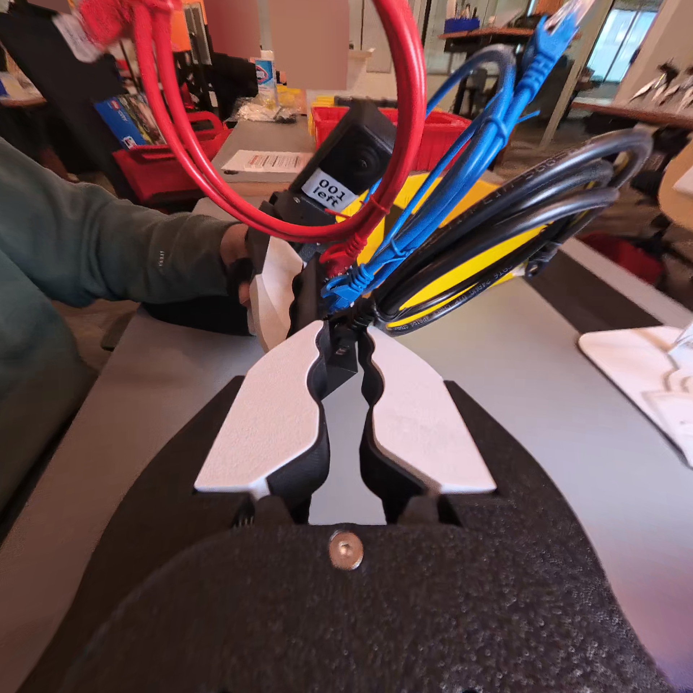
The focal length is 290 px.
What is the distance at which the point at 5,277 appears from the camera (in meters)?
0.25

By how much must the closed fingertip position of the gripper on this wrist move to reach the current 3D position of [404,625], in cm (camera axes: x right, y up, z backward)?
(0.9, -4.8, 10.3)

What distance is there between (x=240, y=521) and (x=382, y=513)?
0.607ft

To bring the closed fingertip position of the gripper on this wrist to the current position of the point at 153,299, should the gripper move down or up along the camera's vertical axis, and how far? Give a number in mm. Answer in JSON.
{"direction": "up", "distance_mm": 48}

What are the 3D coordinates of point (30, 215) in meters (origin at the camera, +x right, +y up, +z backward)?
(-0.312, 0.129, -0.287)

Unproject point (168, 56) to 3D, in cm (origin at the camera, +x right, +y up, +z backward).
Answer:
(-7.0, 11.4, -11.4)

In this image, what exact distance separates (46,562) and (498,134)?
0.33m

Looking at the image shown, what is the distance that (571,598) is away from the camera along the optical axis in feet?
0.15

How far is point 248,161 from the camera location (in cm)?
77.9

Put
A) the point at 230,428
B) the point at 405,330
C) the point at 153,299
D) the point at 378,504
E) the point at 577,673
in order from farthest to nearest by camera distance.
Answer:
1. the point at 153,299
2. the point at 378,504
3. the point at 405,330
4. the point at 230,428
5. the point at 577,673

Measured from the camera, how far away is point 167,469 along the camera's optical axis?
67 millimetres

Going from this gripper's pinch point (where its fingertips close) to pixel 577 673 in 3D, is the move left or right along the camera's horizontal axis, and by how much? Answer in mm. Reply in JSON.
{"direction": "right", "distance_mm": 30}

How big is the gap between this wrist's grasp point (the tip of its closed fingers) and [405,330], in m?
0.04

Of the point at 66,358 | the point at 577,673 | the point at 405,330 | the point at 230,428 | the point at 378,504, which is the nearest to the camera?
the point at 577,673

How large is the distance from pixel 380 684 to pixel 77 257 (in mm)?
436

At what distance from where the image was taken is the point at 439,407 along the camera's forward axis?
0.273 feet

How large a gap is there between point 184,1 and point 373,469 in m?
3.38

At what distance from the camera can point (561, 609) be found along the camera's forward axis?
0.04 metres

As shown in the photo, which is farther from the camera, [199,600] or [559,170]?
[559,170]

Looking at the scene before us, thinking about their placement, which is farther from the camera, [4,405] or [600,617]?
[4,405]

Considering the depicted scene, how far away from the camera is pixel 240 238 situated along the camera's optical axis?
0.856 feet

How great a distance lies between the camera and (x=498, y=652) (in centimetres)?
3.9

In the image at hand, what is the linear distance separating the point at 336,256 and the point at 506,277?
0.38 meters

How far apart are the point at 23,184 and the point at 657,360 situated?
69.7 centimetres

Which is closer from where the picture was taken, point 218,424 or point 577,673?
point 577,673

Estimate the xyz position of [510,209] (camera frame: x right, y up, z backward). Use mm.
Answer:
(47, 39, -83)

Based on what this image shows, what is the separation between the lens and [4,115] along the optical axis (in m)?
2.11
